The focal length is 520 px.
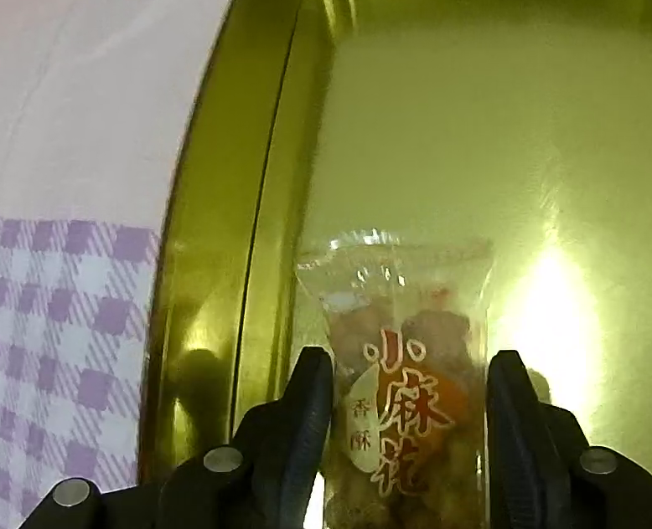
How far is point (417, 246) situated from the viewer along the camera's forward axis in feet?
0.479

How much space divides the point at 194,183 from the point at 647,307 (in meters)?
0.129

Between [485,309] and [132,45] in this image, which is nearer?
[485,309]

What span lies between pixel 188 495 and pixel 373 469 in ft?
0.175

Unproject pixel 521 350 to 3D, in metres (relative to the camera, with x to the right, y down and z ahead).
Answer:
(0.053, 0.024, 0.134)

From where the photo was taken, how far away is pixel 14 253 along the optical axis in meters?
0.198

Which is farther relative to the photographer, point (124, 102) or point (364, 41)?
point (124, 102)

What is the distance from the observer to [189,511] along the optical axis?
0.072 metres

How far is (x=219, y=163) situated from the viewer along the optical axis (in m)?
0.139

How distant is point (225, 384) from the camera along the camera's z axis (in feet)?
0.465

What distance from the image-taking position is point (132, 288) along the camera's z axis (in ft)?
0.567

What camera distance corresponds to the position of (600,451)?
7.6 cm

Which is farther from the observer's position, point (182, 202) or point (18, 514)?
point (18, 514)

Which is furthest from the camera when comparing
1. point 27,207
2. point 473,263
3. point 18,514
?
point 27,207

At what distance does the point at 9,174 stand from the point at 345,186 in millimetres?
172

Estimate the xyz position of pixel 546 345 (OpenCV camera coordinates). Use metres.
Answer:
(0.060, 0.023, 0.133)

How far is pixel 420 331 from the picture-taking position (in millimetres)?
127

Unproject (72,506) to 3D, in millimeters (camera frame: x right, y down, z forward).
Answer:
(-44, 40, 72)

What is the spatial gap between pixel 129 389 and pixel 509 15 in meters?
0.189

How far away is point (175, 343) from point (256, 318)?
0.129 ft

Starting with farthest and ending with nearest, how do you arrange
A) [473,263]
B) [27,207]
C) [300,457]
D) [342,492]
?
[27,207] → [473,263] → [342,492] → [300,457]

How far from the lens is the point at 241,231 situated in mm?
153

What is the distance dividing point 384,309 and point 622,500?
0.078 meters
